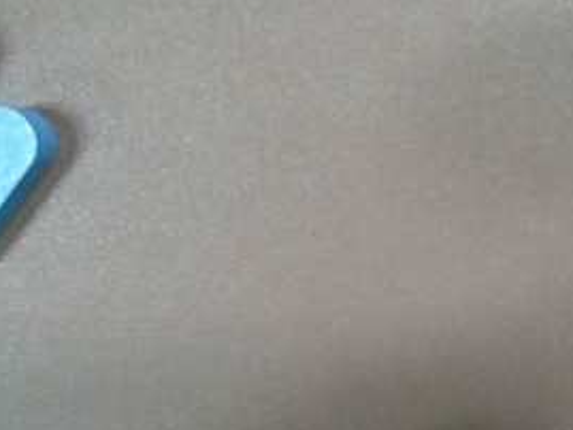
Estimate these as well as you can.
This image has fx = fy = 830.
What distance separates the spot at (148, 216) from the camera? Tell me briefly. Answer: From the viewpoint of this photo, the spot at (148, 216) is 15.0 cm away.
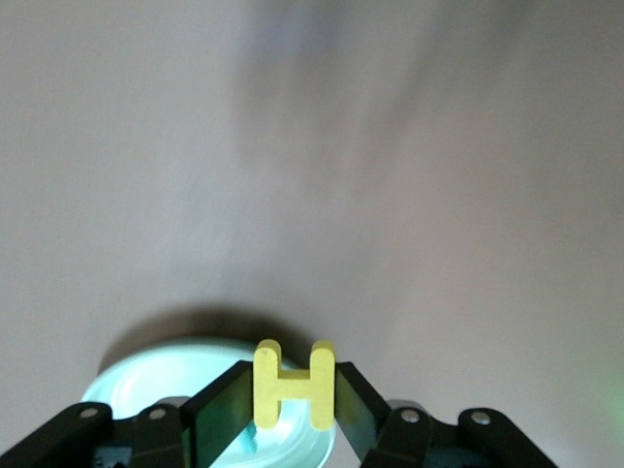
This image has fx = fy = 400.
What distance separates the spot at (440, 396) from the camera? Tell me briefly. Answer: From the viewpoint of this photo, the spot at (440, 396) is 34.2 cm away.
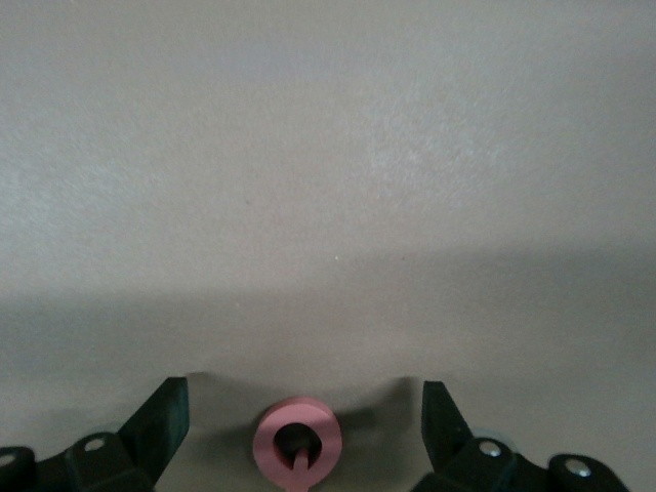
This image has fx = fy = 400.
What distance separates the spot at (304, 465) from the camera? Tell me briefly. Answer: From the viewpoint of this photo, the spot at (304, 465) is 14.5 cm away.
